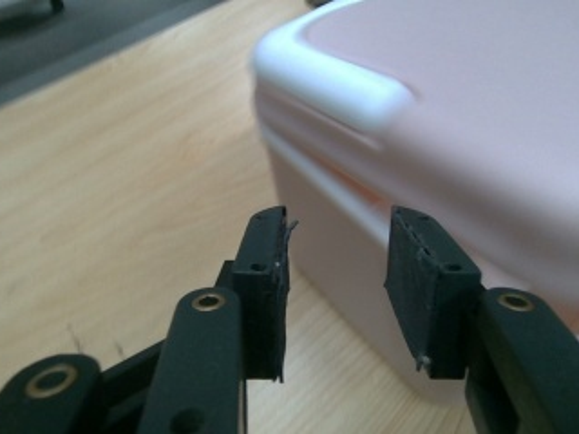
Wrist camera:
Q: What's the distance to the point at (66, 405) from the camera position?
A: Approximately 51 mm
Q: Distance from camera: which is greater, the point at (214, 188) or the point at (73, 125)?
A: The point at (73, 125)
Q: How far apart, point to point, are the point at (73, 125) and the point at (114, 158)?
A: Approximately 68 mm
Q: Checking: how far is the point at (321, 362) from my camera right now?
A: Approximately 239 mm
